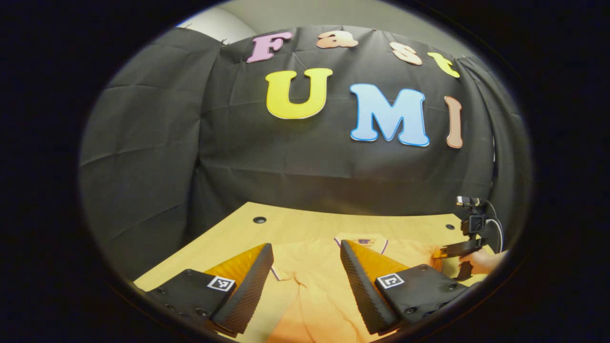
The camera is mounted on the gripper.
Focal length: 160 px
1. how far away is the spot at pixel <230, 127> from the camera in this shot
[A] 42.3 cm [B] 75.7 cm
B
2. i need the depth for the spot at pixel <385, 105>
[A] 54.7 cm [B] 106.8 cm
A
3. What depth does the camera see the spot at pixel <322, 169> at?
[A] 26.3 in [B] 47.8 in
A
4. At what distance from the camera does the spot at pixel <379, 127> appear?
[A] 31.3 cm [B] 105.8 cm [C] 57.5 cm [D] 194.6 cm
C
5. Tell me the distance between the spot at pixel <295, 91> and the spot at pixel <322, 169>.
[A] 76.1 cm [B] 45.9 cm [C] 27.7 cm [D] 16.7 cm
B
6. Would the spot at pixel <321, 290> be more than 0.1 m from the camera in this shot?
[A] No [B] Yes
B
